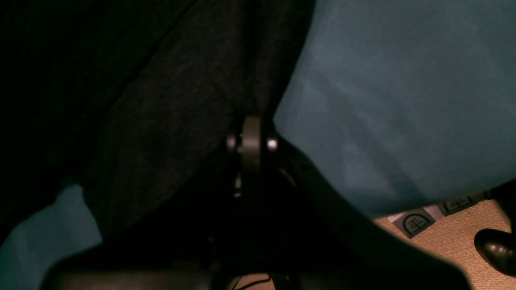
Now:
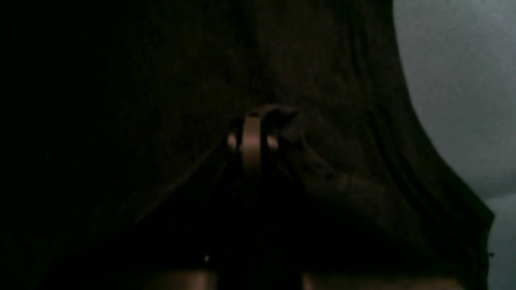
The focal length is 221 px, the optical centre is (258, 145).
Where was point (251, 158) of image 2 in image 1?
moved
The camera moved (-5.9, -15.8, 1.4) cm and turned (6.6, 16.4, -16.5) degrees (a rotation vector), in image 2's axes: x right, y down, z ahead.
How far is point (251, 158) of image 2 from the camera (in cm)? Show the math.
In image 1: it moved, so can't triangulate
Estimated depth ~ 9.4 cm
